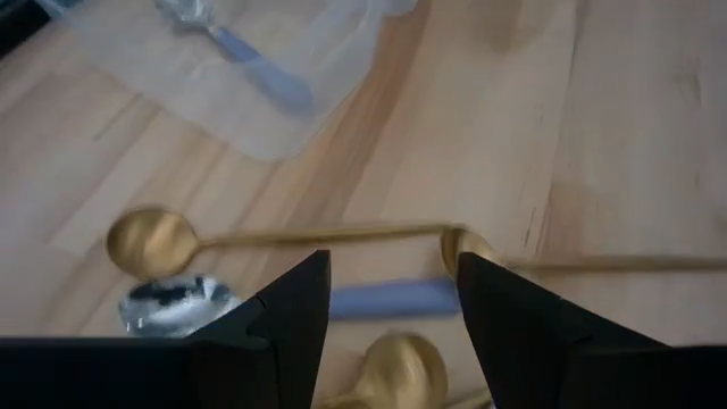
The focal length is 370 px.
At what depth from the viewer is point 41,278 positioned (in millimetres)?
186

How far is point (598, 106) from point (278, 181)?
22.8cm

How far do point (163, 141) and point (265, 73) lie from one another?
8.1 cm

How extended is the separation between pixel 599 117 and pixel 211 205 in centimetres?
26.3

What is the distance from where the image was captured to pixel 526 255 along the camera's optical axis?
0.204 meters

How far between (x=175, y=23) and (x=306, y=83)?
0.399 feet

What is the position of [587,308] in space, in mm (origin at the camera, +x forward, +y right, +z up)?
(191, 116, -53)

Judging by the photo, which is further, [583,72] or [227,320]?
[583,72]

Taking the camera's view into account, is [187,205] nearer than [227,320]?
No

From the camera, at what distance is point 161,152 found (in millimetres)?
226

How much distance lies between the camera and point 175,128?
0.773 feet

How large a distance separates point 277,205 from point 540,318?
0.169 meters

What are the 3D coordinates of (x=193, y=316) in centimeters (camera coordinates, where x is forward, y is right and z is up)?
(16.7, -7.9, -5.0)

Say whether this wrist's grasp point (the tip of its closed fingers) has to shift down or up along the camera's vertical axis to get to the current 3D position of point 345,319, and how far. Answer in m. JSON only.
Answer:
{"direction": "down", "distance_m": 0.037}

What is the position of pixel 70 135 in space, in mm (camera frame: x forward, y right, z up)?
(230, -186, 46)

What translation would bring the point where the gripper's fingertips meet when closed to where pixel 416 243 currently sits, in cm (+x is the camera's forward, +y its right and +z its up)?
(9.5, 1.8, -0.1)

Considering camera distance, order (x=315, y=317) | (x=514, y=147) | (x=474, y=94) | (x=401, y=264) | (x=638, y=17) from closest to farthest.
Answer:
(x=315, y=317), (x=401, y=264), (x=514, y=147), (x=474, y=94), (x=638, y=17)

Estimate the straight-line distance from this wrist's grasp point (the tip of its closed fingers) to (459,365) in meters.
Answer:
0.093

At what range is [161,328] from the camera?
0.534 ft

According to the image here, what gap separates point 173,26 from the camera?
0.925 ft

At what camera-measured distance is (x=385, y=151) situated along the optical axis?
234 millimetres

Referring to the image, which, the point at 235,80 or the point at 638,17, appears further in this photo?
the point at 638,17

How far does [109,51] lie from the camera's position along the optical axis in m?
0.267

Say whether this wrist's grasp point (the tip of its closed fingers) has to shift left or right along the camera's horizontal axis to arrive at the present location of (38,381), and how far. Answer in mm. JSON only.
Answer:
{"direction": "left", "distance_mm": 41}

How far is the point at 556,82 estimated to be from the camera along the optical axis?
270 millimetres

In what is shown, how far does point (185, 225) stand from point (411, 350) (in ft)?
0.436

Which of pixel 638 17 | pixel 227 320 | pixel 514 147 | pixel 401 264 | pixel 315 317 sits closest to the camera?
pixel 227 320
